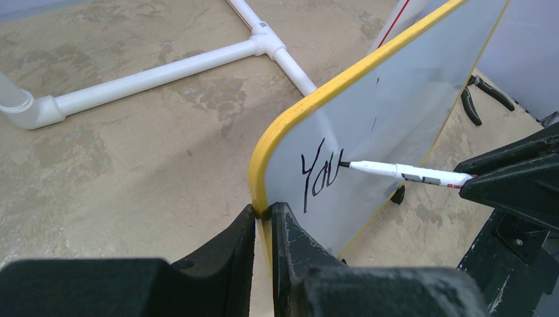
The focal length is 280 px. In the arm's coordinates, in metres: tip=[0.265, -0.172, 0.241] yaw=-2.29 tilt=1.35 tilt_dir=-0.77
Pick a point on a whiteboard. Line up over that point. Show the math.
Whiteboard: at (371, 118)
Going straight down, the gripper lands at: (268, 207)
Gap right in the picture ≈ 0.063 m
Gap up in the picture ≈ 0.059 m
Picture right, in the arm's axes = (cos(yaw), sin(yaw)) = (cos(-2.29), sin(-2.29)) = (-0.659, -0.752)
Picture up, in the arm's axes = (-sin(yaw), cos(yaw)) = (0.752, -0.659)
Move = gap right · picture right + gap up · picture up = 0.063 · (-0.659, -0.752) + 0.059 · (0.752, -0.659) = (0.003, -0.086) m
New position = tip + move = (0.265, -0.172) + (0.003, -0.086) = (0.268, -0.258) m
Distance to move = √(0.003² + (-0.086)²) = 0.086 m
Already lined up (within 0.02 m)? 0.086 ≥ 0.02, so no
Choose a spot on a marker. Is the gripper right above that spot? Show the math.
Marker: at (445, 178)
Going straight down, the gripper lands at: (268, 207)
Gap right in the picture ≈ 0.109 m
Gap up in the picture ≈ 0.024 m
Picture right, in the arm's axes = (cos(yaw), sin(yaw)) = (cos(-2.29), sin(-2.29)) = (-0.659, -0.752)
Picture up, in the arm's axes = (-sin(yaw), cos(yaw)) = (0.752, -0.659)
Move = gap right · picture right + gap up · picture up = 0.109 · (-0.659, -0.752) + 0.024 · (0.752, -0.659) = (-0.054, -0.098) m
New position = tip + move = (0.265, -0.172) + (-0.054, -0.098) = (0.211, -0.270) m
Distance to move = √((-0.054)² + (-0.098)²) = 0.112 m
Lined up (within 0.02 m)? 0.112 ≥ 0.02, so no
